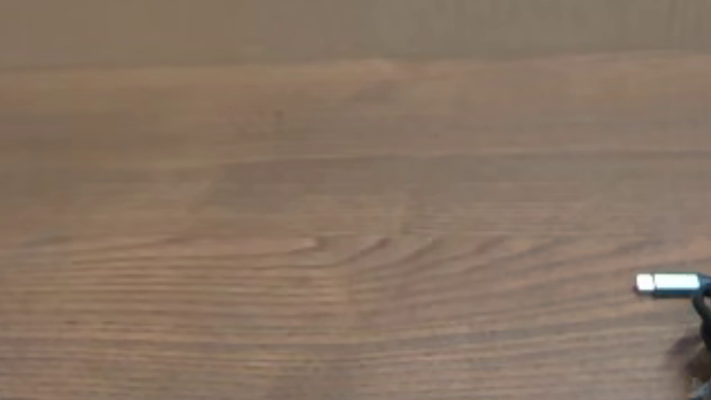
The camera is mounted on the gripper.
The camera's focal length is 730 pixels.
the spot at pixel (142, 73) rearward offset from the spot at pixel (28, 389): 29.8 cm
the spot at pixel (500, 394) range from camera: 30.9 cm
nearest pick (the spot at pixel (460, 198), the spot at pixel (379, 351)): the spot at pixel (379, 351)
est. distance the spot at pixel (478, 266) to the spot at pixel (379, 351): 7.6 cm
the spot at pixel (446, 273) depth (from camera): 37.6 cm
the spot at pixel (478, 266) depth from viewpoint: 37.9 cm
